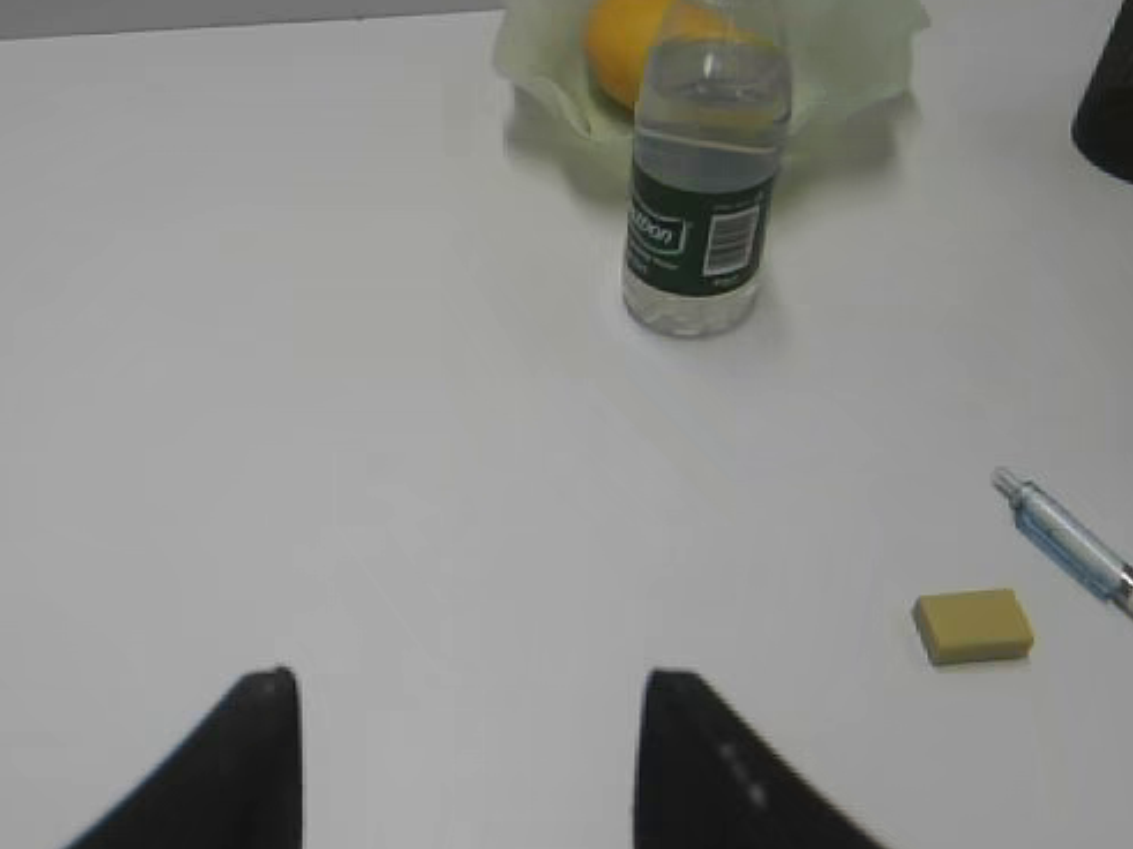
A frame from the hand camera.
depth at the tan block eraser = 0.382 metres
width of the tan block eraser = 0.024 metres
